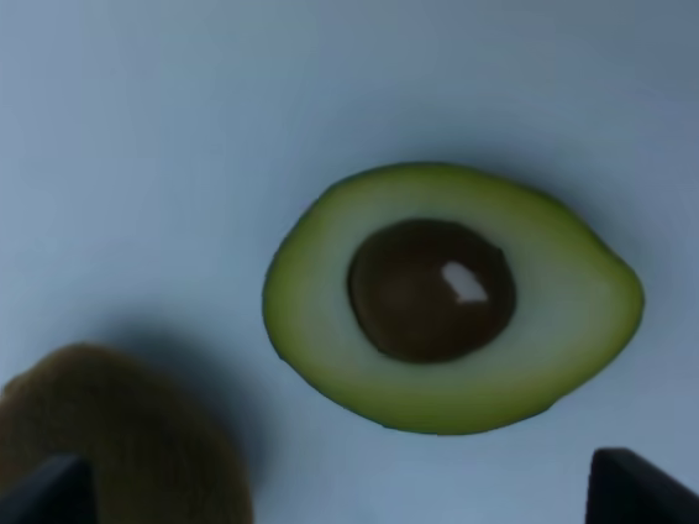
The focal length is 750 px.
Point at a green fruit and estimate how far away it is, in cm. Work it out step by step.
Location: (440, 297)
Endpoints: (327, 191), (552, 403)
Size in pixels = sqrt((552 - 327)**2 + (403 - 191)**2) = 309 px
True size ~ 8.3 cm
Distance = focal length * true size / size in pixels = 750 * 8.3 / 309 = 20.1 cm
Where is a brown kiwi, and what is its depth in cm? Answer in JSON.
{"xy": [168, 472], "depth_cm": 20.6}
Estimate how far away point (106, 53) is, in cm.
22.8
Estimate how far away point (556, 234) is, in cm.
19.5
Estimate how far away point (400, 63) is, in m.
0.225
